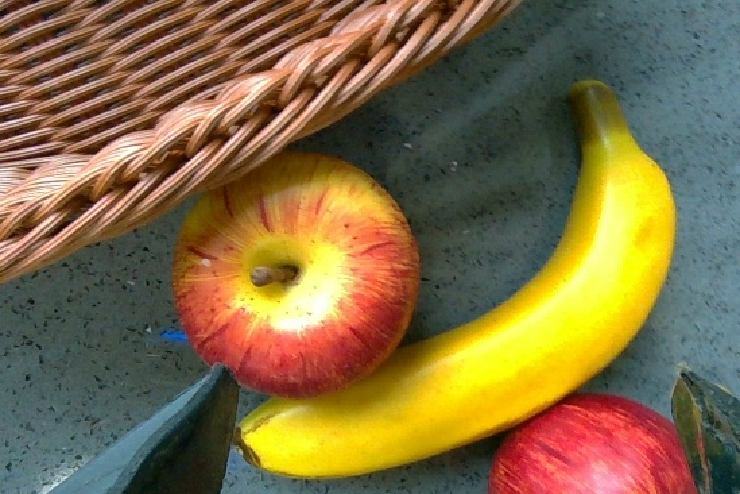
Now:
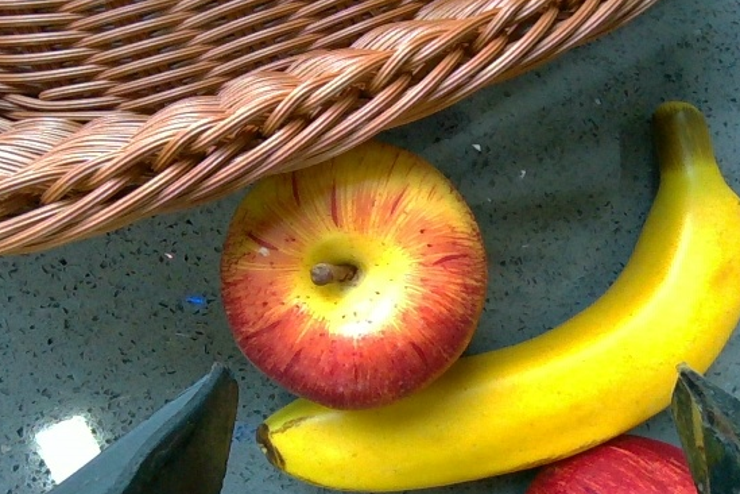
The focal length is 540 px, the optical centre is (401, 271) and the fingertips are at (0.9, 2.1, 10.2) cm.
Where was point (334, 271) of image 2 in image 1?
[273, 273]
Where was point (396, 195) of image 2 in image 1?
[319, 196]
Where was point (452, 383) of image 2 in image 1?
[406, 365]
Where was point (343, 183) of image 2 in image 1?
[269, 192]
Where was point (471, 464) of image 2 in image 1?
[433, 438]
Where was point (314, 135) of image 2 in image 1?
[232, 151]
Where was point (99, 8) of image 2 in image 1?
[34, 62]
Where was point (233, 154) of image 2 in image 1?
[162, 177]
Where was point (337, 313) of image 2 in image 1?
[281, 310]
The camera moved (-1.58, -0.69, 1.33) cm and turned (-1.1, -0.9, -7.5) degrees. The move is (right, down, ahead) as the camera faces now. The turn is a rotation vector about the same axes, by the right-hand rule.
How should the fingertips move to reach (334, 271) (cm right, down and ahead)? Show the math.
Same point in image 1: (273, 273)
Lens distortion: small
Without the rotation = (273, 273) rotated by (1.1, 0.9, 7.5) degrees = (283, 247)
Parallax in x = 283 − 334 = -51 px
Pixels from centre = 283 − 401 = -118 px
Depth = (focal length × move right − pixels from centre × move ahead) ÷ parallax = (540 × (-1.58) − (-118) × 1.33) ÷ (-51) = (-853.2 − (-156.94)) ÷ (-51) = -696.26 ÷ (-51) = 13.7 cm
Right of the camera = (x − centre x) × depth ÷ focal length = (334 − 401) × 13.7 ÷ 540 = -1.7 cm
Down from the camera = (y − centre y) × depth ÷ focal length = (271 − 271) × 13.7 ÷ 540 = 0.0 cm
Offset = (right, down, depth) − fingertips = (-1.7, 0.0, 13.7) − (0.9, 2.1, 10.2) = (-2.6, -2.1, 3.5) cm
Between the fingers? no
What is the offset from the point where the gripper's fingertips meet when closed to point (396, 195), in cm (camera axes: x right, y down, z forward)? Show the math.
Same point in image 1: (319, 196)
Lens distortion: small
Without the rotation = (319, 196) rotated by (1.1, 0.9, 7.5) degrees = (339, 176)
Parallax in x = 339 − 396 = -57 px
Pixels from centre = 339 − 401 = -62 px
Depth = (focal length × move right − pixels from centre × move ahead) ÷ parallax = (540 × (-1.58) − (-62) × 1.33) ÷ (-57) = (-853.2 − (-82.46)) ÷ (-57) = -770.74 ÷ (-57) = 13.5 cm
Right of the camera = (x − centre x) × depth ÷ focal length = (396 − 401) × 13.5 ÷ 540 = -0.1 cm
Down from the camera = (y − centre y) × depth ÷ focal length = (195 − 271) × 13.5 ÷ 540 = -1.9 cm
Offset = (right, down, depth) − fingertips = (-0.1, -1.9, 13.5) − (0.9, 2.1, 10.2) = (-1.0, -4.0, 3.3) cm
Between the fingers? no
